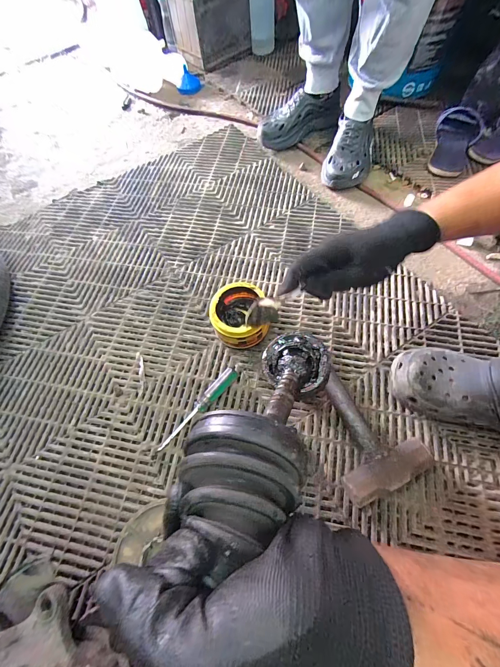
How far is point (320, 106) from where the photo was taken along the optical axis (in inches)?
29.10

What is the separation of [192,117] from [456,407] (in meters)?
1.00

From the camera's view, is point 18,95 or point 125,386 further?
point 18,95

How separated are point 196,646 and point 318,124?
973mm

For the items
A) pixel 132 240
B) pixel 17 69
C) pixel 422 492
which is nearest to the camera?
pixel 422 492

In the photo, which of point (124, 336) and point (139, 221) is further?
point (139, 221)

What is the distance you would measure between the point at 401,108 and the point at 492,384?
80.7cm

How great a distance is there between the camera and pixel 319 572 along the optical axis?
0.14m

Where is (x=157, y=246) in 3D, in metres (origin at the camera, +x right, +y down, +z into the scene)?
(-0.207, -0.195, 0.632)

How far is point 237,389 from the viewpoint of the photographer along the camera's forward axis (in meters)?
0.49

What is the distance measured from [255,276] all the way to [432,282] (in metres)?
0.36

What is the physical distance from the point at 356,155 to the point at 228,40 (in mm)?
634

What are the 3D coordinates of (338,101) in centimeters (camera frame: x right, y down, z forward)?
(23.4, -61.5, 74.9)

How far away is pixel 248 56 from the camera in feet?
3.14

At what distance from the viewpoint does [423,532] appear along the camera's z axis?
1.255ft

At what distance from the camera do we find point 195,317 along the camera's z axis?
1.815 ft

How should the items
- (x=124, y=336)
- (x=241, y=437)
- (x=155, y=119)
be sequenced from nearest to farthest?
(x=241, y=437) < (x=124, y=336) < (x=155, y=119)

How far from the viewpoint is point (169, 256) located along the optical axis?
0.62 meters

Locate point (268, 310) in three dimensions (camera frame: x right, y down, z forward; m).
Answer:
(0.022, -0.027, 0.333)

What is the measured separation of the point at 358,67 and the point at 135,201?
1.889 ft

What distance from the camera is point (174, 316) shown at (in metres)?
0.55

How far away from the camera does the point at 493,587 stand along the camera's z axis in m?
0.16

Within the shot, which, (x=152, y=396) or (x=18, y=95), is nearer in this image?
(x=152, y=396)
